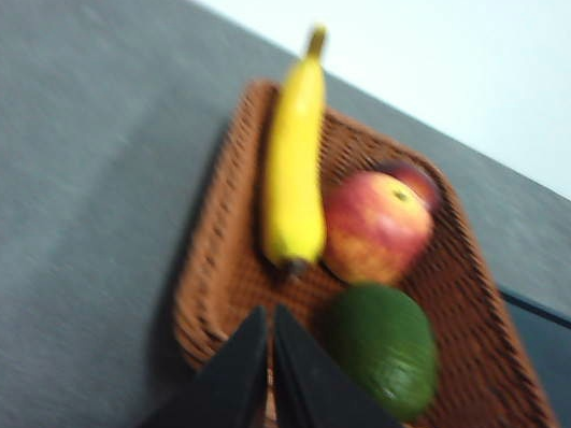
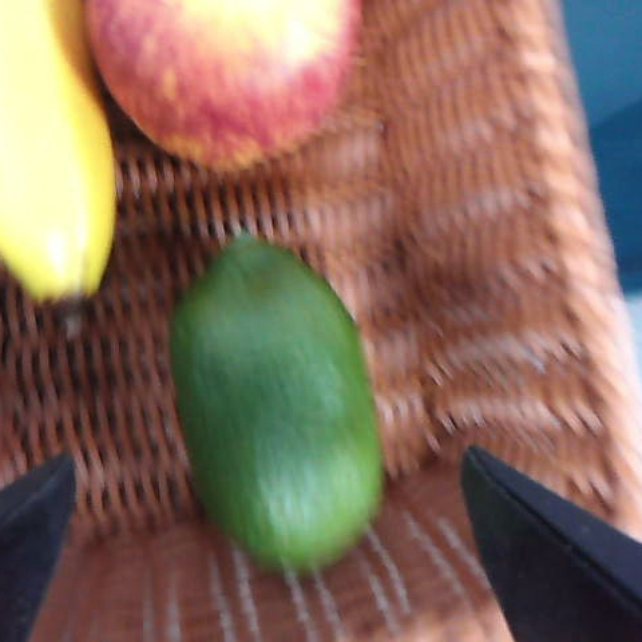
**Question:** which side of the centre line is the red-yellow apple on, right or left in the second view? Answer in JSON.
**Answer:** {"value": "left"}

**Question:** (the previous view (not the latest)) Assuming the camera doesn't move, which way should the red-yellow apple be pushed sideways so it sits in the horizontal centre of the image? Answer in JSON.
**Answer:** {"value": "left"}

